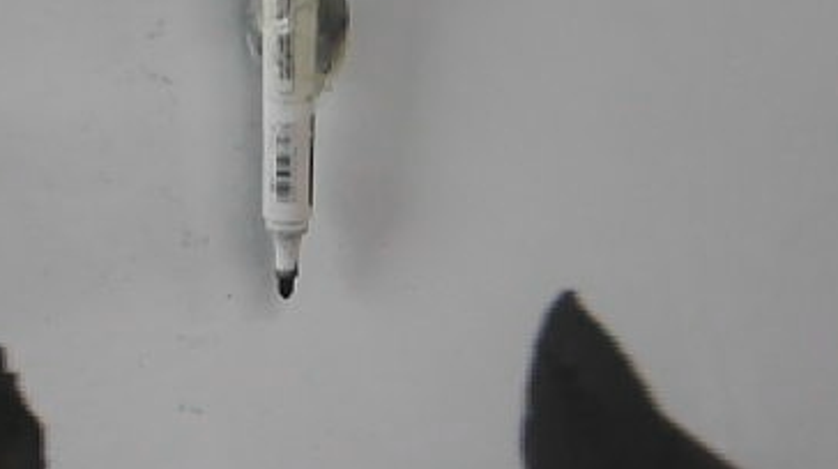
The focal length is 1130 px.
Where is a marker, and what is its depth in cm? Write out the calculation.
Position in the image: (300, 14)
Edge pixels: (260, 61), (336, 58)
Size in the image = √((336 - 260)² + (61 - 58)²) = 76 px
Physical size ≈ 2.2 cm
Distance = focal length × physical size / size in the image = 1130 × 2.2 / 76 = 32.7 cm
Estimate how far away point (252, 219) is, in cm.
34.7
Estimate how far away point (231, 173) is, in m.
0.343
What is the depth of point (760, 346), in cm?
35.9
